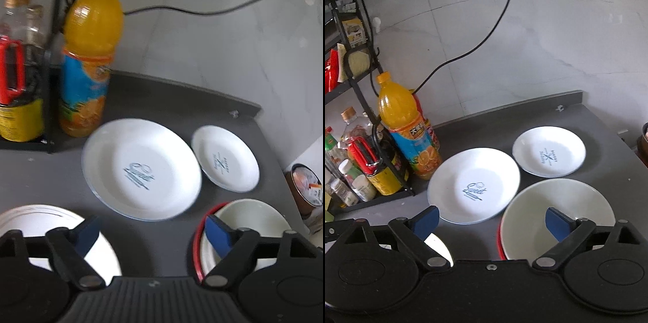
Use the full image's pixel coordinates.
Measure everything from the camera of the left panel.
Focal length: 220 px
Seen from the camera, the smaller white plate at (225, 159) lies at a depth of 481mm.
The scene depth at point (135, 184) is 362mm.
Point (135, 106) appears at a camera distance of 489mm.
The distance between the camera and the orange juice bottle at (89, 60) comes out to 258mm.
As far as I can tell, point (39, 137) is 322mm from the camera.
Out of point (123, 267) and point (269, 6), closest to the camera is point (123, 267).
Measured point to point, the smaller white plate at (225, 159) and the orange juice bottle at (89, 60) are 356mm apart.
